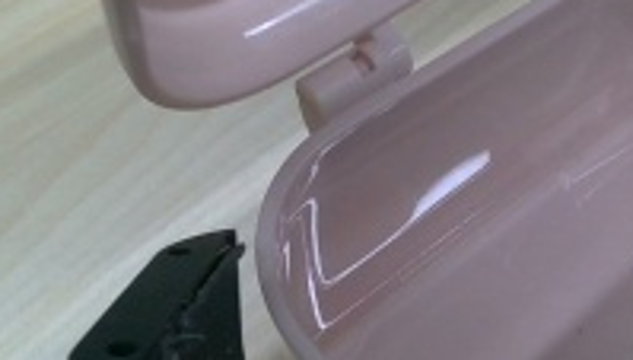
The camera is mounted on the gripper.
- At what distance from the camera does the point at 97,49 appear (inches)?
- Depth: 11.0 in.
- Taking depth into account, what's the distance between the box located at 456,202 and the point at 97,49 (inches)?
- roughly 5.9 in
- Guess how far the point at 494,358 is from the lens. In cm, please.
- Roughly 22.4 cm from the viewpoint.
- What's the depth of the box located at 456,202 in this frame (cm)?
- Roughly 24.6 cm.
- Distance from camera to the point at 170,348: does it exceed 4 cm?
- yes
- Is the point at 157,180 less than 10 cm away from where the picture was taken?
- no
